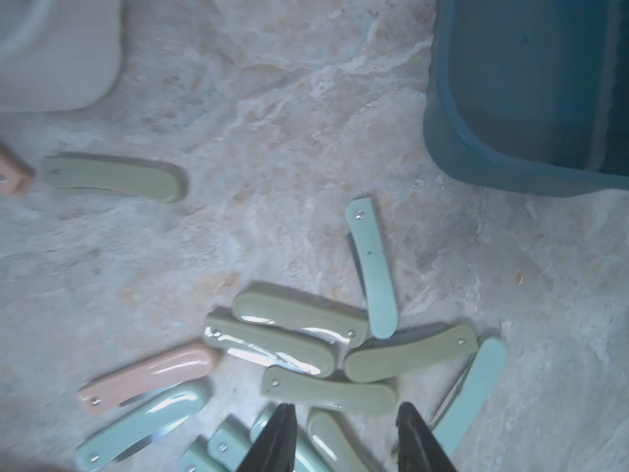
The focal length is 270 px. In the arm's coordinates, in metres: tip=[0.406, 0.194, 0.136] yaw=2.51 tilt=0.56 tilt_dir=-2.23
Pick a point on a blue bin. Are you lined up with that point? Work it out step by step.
Blue bin: pixel (582, 95)
Spot straight below the gripper: (342, 343)
Gap right in the picture ≈ 0.188 m
Gap up in the picture ≈ 0.183 m
Picture right, in the arm's axes = (cos(yaw), sin(yaw)) = (cos(2.51), sin(2.51)) = (-0.807, 0.590)
Picture up, in the arm's axes = (-sin(yaw), cos(yaw)) = (-0.590, -0.807)
Move = gap right × picture right + gap up × picture up = 0.188 × (-0.807, 0.590) + 0.183 × (-0.590, -0.807) = (-0.260, -0.037) m
New position = tip + move = (0.406, 0.194) + (-0.260, -0.037) = (0.146, 0.157) m
Length of the move = √((-0.260)² + (-0.037)²) = 0.263 m
Lined up (within 0.02 m)? 0.263 ≥ 0.02, so no
